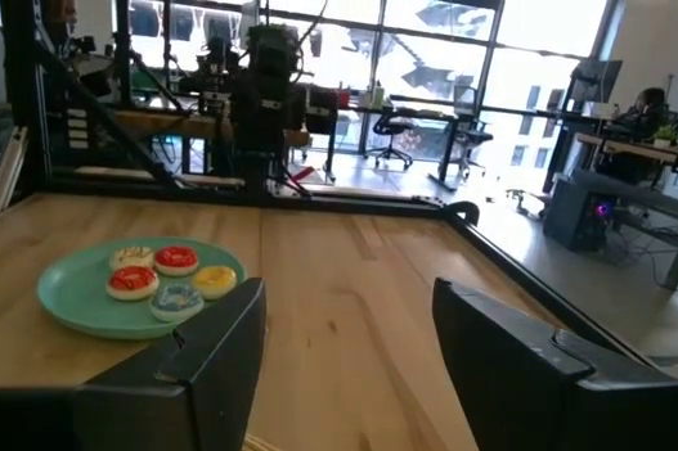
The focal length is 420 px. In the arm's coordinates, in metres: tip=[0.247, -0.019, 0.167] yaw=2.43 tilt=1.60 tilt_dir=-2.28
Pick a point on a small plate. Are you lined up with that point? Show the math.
Small plate: at (77, 302)
Spot straight below the gripper: below the picture
Offset right in the picture ~ -0.229 m
Offset up in the picture ~ 0.256 m
Picture right, in the arm's axes = (cos(yaw), sin(yaw)) = (cos(2.43), sin(2.43)) = (-0.757, 0.653)
Picture up, in the arm's axes = (-sin(yaw), cos(yaw)) = (-0.653, -0.757)
Move = offset right * picture right + offset up * picture up = -0.229 * (-0.757, 0.653) + 0.256 * (-0.653, -0.757) = (0.006, -0.343) m
Goal = tip + move = (0.247, -0.019) + (0.006, -0.343) = (0.253, -0.362) m
Distance to move = sqrt(0.006**2 + (-0.343)**2) = 0.343 m
Lined up (within 0.02 m)? 0.343 >= 0.02, so no
